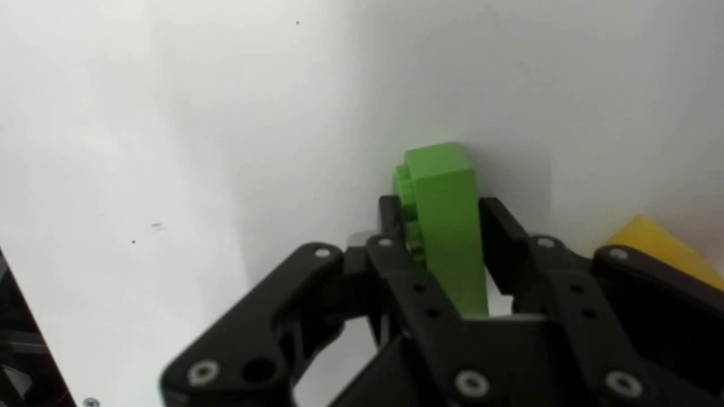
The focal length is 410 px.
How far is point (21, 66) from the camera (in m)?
0.147
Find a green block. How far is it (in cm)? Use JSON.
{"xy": [436, 188], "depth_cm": 12.9}
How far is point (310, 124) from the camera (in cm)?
15.4
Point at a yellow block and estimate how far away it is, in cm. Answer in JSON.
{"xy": [642, 235], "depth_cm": 16.0}
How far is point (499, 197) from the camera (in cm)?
16.5
